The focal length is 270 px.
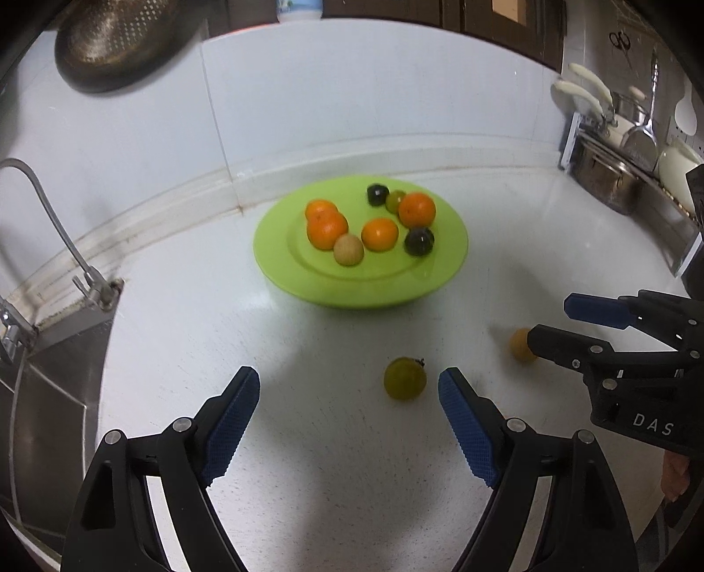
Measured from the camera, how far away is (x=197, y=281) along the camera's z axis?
0.258 m

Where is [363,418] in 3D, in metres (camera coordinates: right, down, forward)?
(0.010, 0.079, 0.166)

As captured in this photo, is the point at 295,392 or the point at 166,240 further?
the point at 166,240

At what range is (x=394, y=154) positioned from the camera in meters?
0.361

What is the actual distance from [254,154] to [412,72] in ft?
0.828

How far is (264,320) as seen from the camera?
0.221 meters

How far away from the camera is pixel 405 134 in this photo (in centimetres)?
35.3

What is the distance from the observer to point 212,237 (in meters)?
0.308

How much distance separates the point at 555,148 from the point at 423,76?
16.80 inches

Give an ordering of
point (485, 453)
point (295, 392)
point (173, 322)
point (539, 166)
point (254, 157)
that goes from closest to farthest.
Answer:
1. point (485, 453)
2. point (295, 392)
3. point (173, 322)
4. point (254, 157)
5. point (539, 166)

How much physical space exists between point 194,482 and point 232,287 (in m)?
0.223

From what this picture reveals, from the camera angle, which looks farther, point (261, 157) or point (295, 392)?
point (261, 157)

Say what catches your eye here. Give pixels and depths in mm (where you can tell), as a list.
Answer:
- green plate (273,263): 241 mm
- curved tap (53,219)
- white kitchen counter (175,352): 202 mm
- pale brown fruit (348,249): 235 mm
- olive-green fruit (405,378): 160 mm

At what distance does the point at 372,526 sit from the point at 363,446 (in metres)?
0.055

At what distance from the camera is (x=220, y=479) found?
13.6 centimetres

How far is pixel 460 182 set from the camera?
373 millimetres

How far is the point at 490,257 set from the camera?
0.853 ft

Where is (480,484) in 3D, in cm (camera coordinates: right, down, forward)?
(8.4, 11.9, 12.8)
